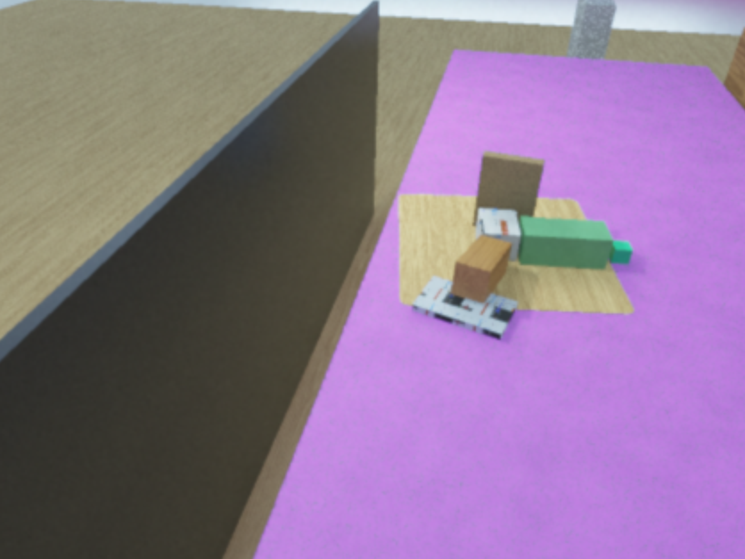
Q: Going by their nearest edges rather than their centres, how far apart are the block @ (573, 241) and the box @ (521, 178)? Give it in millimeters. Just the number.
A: 27
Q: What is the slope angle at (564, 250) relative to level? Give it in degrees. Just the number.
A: 90
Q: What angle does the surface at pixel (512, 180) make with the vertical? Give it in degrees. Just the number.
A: 0
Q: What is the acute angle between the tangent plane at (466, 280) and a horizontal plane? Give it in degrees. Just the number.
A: 81
